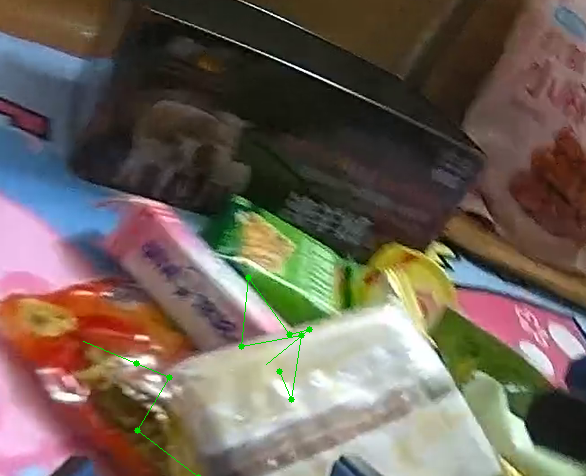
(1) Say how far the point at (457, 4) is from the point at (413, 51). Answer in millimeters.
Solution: ~56mm
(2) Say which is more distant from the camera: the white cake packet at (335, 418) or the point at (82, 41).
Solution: the point at (82, 41)
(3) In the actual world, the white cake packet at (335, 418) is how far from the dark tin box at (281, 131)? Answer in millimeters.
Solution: ~170mm
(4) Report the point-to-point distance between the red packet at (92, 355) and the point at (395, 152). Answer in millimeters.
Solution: ~191mm
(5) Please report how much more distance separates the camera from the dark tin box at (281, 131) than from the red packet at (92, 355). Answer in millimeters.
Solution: ~110mm
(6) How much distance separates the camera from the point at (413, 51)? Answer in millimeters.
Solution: ~534mm
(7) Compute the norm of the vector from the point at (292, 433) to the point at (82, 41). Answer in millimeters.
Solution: ~350mm
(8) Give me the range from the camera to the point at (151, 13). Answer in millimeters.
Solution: ~259mm
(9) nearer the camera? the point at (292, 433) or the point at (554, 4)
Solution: the point at (292, 433)
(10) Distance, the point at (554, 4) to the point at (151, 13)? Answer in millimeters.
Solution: ~351mm
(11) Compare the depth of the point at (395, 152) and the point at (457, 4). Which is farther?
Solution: the point at (457, 4)
